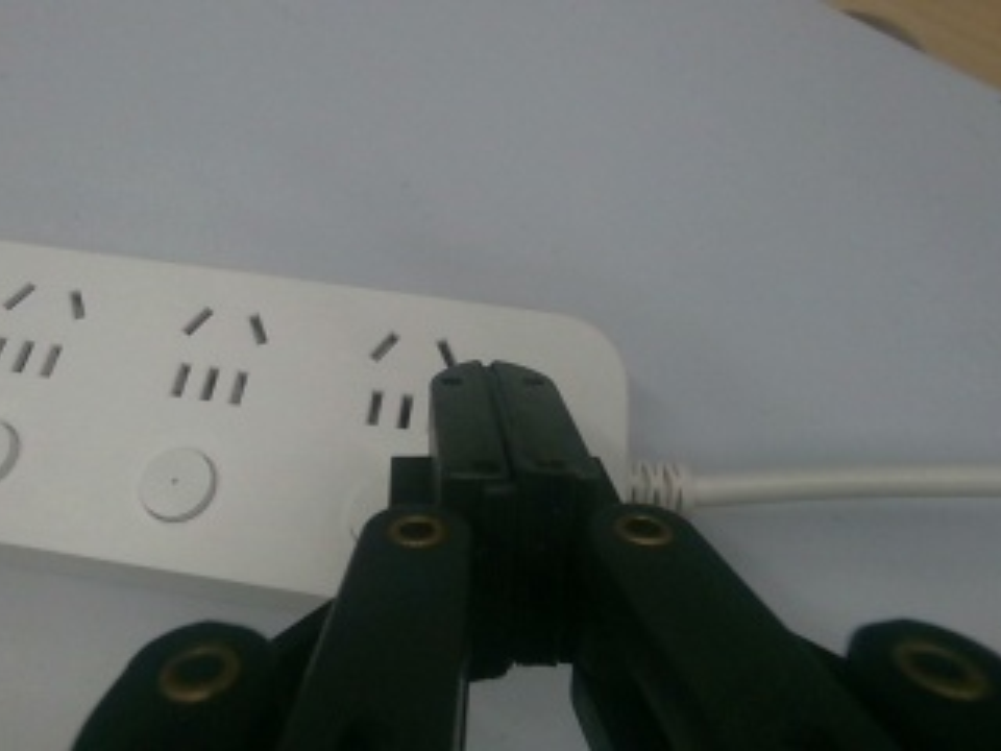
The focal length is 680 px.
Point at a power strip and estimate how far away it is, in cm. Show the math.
Location: (148, 414)
Opposite edges: (161, 572), (200, 271)
Size in pixels = sqrt((200 - 161)^2 + (572 - 271)^2) = 304 px
True size ≈ 6.7 cm
Depth = focal length * true size / size in pixels = 680 * 6.7 / 304 = 15.0 cm
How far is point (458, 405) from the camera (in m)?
0.095
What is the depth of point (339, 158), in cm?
21.2
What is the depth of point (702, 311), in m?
0.190
